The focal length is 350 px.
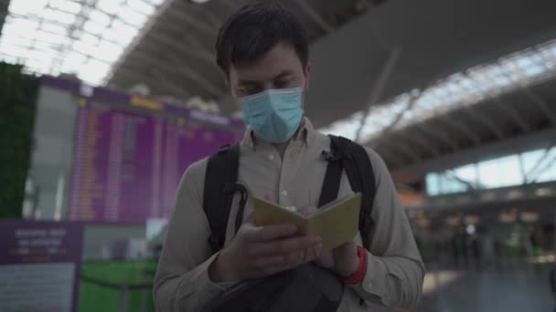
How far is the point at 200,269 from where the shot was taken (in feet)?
3.38

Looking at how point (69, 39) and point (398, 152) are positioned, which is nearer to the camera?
point (69, 39)

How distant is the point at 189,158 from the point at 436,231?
83.3 feet

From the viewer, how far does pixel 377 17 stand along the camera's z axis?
10023 mm

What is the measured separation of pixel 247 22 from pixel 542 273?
9.73m

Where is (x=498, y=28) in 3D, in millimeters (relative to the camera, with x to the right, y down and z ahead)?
(4861, -2808, 7809)

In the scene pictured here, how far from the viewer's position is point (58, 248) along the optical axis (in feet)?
9.97

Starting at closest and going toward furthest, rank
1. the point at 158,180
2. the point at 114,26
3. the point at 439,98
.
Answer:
the point at 158,180, the point at 114,26, the point at 439,98

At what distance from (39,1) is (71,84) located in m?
12.4

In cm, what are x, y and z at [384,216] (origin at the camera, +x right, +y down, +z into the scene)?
(37, 21, 123)

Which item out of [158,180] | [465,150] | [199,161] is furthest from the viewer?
[465,150]

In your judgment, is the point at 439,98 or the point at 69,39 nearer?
the point at 69,39

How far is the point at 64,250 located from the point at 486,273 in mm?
11804

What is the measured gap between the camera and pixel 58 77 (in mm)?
5512

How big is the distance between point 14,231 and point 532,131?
33.7 meters

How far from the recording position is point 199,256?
1180 millimetres

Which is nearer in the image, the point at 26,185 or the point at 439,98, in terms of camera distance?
the point at 26,185

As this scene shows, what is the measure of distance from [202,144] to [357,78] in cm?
650

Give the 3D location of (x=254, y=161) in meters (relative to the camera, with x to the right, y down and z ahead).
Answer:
(-0.08, 0.02, 1.25)

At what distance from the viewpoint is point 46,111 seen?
519 centimetres

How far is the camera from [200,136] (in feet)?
23.4

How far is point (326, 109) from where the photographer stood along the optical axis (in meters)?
12.9

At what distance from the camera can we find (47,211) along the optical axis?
4.93 meters
